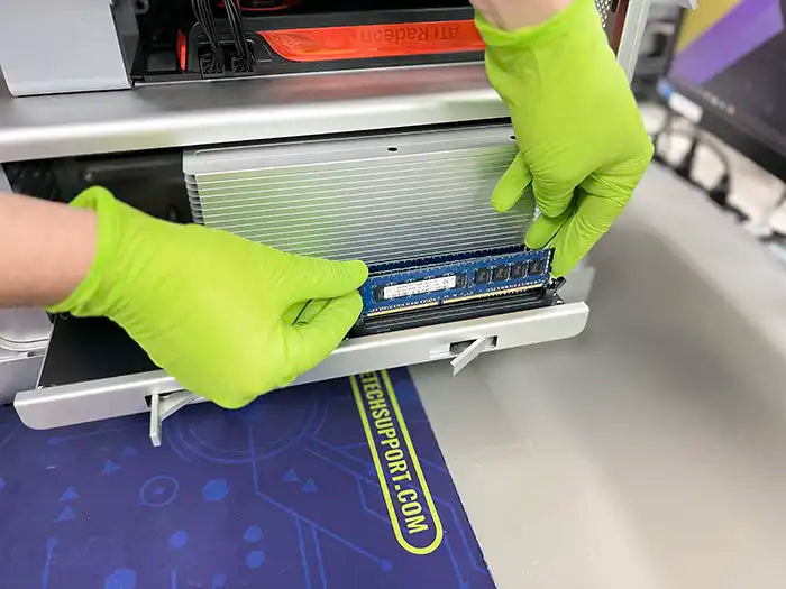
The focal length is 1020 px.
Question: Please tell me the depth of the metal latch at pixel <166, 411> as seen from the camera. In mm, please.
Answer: 688 mm

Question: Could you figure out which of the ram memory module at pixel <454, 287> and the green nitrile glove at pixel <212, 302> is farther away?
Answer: The ram memory module

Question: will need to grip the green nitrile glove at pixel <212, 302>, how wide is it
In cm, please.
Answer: 9.6 cm

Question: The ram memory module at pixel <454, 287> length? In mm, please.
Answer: 131 mm

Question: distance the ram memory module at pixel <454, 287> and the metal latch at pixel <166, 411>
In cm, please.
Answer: 21.3 cm

